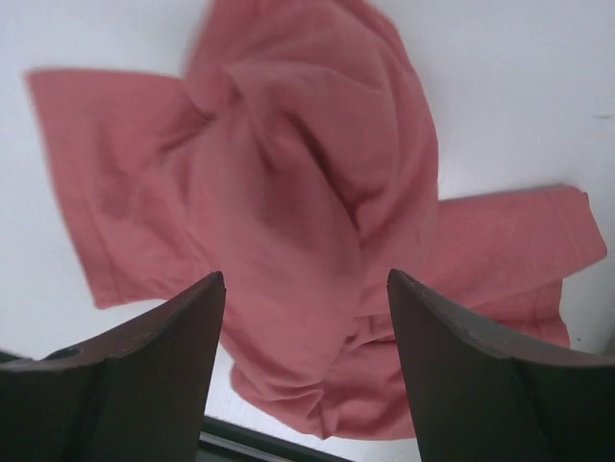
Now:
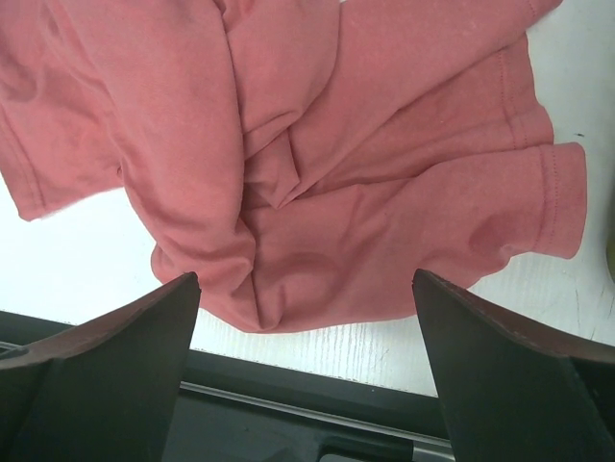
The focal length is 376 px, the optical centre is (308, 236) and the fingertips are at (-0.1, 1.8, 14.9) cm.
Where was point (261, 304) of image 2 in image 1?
[324, 418]
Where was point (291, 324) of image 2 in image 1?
[343, 434]
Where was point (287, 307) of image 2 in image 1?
[342, 420]
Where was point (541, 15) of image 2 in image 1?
[582, 268]
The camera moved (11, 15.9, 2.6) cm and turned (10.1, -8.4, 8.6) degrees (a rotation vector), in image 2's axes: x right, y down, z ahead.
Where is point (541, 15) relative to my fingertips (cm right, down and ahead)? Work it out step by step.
Same point in image 1: (582, 268)
Lens distortion: small
Without the rotation = (582, 268) rotated by (-10.1, 8.4, -8.6) degrees = (693, 292)
Shift in y = 292 - 15 = 277 px
Pixels from centre = 292 - 236 = 56 px
Depth = (focal length × move down - pixels from centre × move ahead) / shift = (376 × 15.9 - 56 × 2.6) / 277 = (5978.4 - 145.6) / 277 = 5832.8 / 277 = 21.1 cm
Right of the camera ≈ 13.3 cm
Down from the camera ≈ -12.5 cm
From the fingertips = (right, down, depth) - fingertips = (13.3, -12.5, 21.1) - (-0.1, 1.8, 14.9) = (13.4, -14.3, 6.2) cm
If I closed now, would that point be between the fingertips? no
